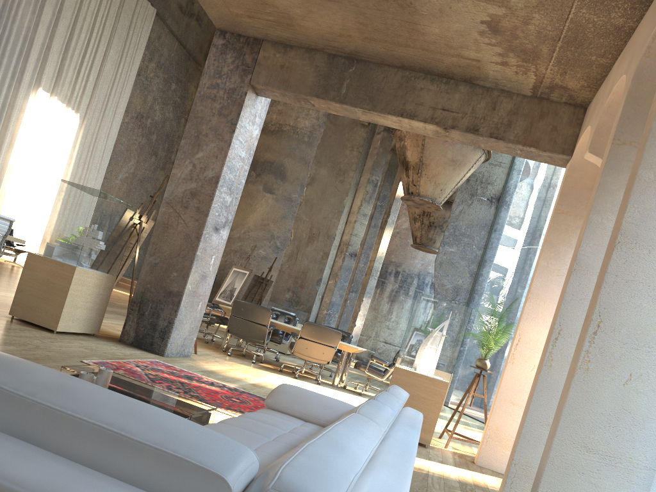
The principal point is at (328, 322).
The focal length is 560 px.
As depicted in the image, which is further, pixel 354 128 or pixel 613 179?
pixel 354 128

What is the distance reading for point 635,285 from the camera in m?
2.97

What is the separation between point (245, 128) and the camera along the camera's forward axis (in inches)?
265

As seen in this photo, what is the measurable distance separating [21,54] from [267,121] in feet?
29.7

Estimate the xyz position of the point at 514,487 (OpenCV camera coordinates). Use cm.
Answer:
(131, 116, 394)

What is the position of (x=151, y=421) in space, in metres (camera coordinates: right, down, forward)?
(-0.29, 0.16, 0.91)

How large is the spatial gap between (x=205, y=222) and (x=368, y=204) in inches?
257

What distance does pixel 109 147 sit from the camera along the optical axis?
57.5 ft

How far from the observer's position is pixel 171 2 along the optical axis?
18521mm

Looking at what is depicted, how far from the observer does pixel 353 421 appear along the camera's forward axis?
4.91 feet

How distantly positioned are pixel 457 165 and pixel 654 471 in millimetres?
8236

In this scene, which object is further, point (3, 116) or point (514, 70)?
point (3, 116)

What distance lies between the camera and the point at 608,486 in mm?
2939

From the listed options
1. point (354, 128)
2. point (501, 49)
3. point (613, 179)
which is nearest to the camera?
point (613, 179)

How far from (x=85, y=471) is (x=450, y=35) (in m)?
5.49

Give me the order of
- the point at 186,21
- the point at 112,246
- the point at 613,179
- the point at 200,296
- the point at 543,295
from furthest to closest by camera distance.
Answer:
the point at 112,246 > the point at 186,21 > the point at 200,296 > the point at 543,295 > the point at 613,179

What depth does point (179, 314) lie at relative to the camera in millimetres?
6568

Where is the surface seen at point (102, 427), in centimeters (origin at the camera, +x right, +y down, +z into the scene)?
(-35, 17, 88)

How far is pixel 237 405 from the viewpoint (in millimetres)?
4987

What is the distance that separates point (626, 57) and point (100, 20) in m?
15.4

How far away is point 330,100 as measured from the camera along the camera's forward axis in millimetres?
6312

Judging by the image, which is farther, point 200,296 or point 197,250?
point 200,296

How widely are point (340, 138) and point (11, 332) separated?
10007 millimetres
